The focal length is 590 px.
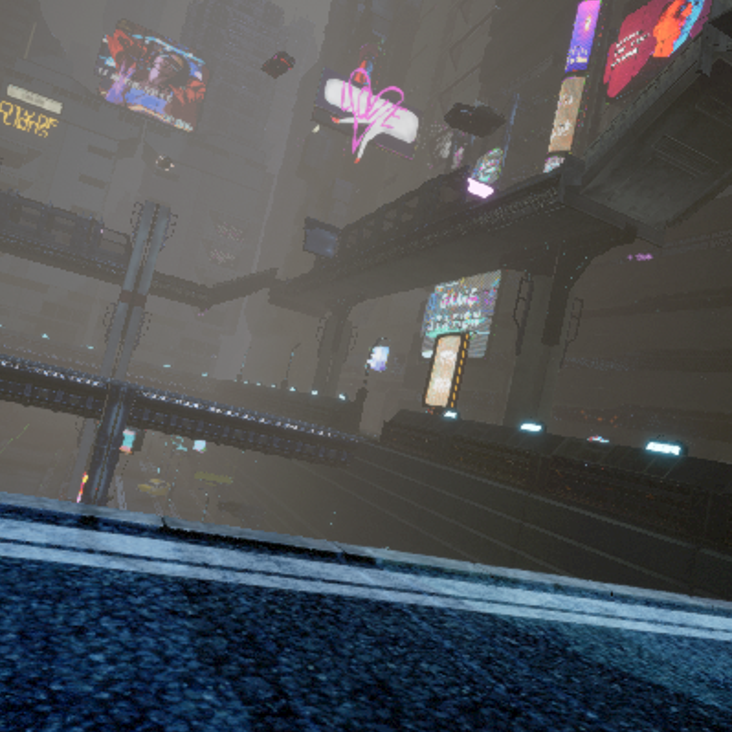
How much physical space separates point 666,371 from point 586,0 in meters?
28.1

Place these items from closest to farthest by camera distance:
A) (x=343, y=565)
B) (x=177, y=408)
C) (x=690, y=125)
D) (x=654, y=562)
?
(x=343, y=565), (x=654, y=562), (x=690, y=125), (x=177, y=408)

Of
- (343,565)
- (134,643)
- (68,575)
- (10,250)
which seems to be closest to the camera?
(134,643)

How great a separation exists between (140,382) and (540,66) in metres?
57.3

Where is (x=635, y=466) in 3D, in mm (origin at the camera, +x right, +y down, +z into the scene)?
(7648, 2883, 17417)

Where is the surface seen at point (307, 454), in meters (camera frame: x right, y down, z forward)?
(-3.26, 4.74, 31.56)

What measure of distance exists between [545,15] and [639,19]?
1417 centimetres

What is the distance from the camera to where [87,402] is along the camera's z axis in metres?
26.6

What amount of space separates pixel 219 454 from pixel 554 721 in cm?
6349

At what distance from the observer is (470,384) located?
142ft

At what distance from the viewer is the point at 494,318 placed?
138 ft

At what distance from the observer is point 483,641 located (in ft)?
9.88

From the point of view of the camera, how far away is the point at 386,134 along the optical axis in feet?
237

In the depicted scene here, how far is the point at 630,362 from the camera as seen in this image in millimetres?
33003

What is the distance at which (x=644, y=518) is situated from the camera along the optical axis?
16531mm

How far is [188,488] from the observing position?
231 ft

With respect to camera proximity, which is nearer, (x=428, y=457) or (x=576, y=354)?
(x=428, y=457)

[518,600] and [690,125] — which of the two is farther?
[690,125]

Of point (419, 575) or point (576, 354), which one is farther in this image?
point (576, 354)

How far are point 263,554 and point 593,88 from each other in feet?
146

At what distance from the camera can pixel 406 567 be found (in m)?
4.26

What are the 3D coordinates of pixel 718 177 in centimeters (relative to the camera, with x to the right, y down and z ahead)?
(1303, -706, 2281)

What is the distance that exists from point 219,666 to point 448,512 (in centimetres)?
2249
